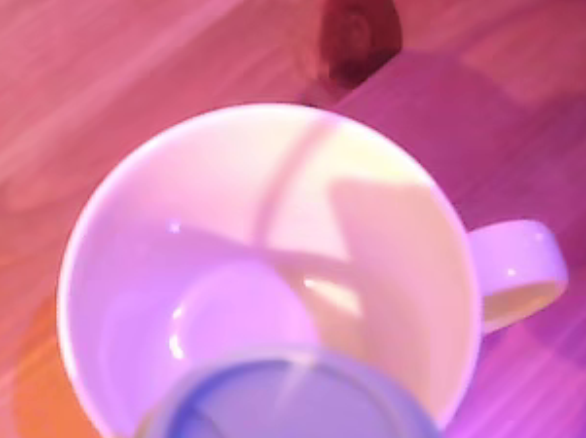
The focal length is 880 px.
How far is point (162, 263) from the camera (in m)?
0.196
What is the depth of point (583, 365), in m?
0.243
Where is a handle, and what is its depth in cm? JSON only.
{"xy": [522, 271], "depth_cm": 17.9}
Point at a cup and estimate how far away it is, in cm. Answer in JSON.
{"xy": [275, 226], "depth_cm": 20.3}
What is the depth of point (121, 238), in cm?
17.8
